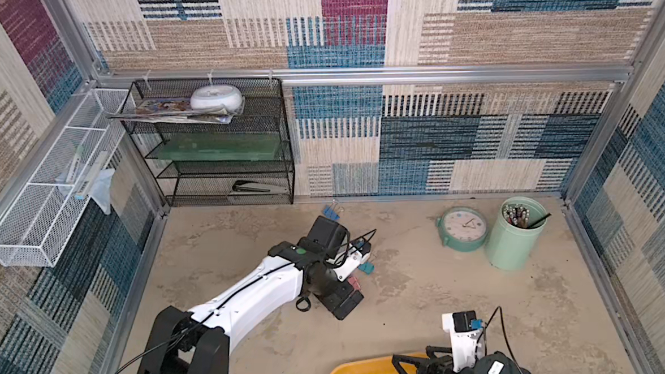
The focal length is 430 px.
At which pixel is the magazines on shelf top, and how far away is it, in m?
(173, 109), 0.933 m
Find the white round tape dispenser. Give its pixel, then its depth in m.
(211, 99), 0.908 m
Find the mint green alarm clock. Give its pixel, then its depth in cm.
(459, 229), 112.5 cm
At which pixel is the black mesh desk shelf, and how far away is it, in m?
(207, 142), 1.048 m
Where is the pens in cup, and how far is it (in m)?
(519, 216), 0.951 m
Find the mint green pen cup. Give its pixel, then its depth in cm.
(512, 242), 99.0 cm
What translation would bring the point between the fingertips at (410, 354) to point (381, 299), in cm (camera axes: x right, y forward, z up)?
-3.0, 26.9, 5.9
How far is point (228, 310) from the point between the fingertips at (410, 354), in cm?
36.1
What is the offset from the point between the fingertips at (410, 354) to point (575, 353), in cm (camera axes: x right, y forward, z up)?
38.5, 17.9, -4.5
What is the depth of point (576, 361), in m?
0.920
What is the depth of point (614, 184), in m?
1.073
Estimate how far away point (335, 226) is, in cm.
73.7
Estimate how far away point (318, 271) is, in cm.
68.0
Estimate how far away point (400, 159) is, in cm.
117.2
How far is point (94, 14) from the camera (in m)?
0.856
